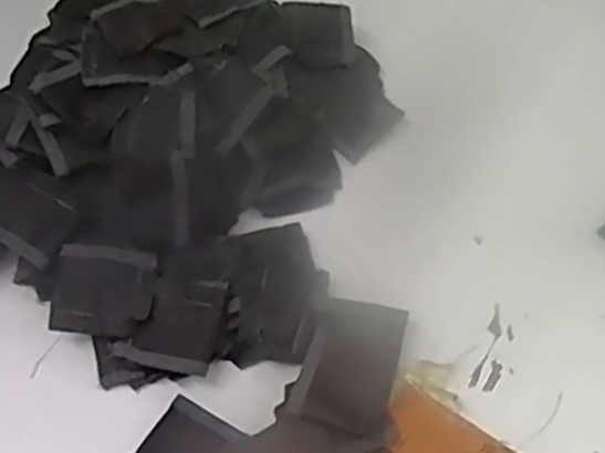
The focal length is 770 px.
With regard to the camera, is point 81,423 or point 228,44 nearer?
point 81,423

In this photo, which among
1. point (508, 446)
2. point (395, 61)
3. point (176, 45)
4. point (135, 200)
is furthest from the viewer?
point (395, 61)

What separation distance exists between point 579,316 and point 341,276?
135 mm

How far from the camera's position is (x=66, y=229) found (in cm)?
43.0

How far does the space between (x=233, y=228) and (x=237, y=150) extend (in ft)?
0.153

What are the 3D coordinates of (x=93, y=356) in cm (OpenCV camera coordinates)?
(-11.5, 7.1, 42.6)

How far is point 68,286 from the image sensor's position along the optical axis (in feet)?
1.389

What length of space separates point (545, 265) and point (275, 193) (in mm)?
164

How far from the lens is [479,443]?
0.379 meters

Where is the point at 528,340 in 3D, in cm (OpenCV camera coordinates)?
(12.4, 6.3, 42.1)

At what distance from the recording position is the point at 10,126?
1.442ft

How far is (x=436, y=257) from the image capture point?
450mm

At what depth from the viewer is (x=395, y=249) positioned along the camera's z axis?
1.486 feet

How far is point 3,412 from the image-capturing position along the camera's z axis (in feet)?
1.363

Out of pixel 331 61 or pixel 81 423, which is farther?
pixel 331 61

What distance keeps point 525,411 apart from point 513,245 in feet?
0.337

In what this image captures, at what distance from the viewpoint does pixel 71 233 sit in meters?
0.430

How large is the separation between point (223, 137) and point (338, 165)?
74 millimetres

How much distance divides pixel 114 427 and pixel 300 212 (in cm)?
15.8

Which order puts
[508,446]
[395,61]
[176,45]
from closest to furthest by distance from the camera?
[508,446] → [176,45] → [395,61]

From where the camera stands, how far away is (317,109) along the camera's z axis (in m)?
0.486

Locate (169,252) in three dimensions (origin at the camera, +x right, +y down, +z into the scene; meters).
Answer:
(-0.074, 0.014, 0.431)

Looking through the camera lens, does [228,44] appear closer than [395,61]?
Yes
